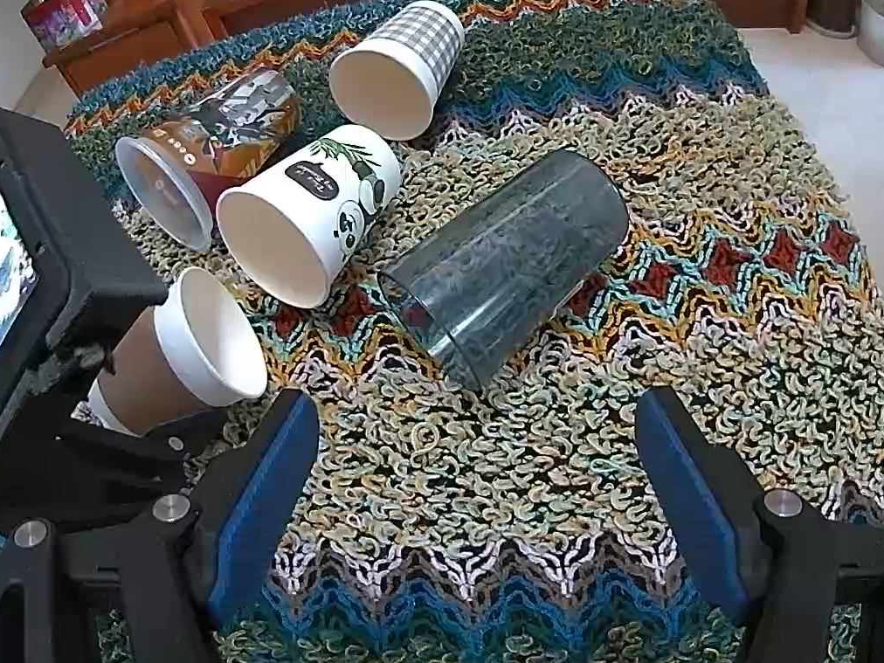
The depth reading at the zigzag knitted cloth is 7.6 in.
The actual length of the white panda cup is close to 3.9 in.
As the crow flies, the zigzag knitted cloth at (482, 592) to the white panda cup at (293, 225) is 7.0 in.
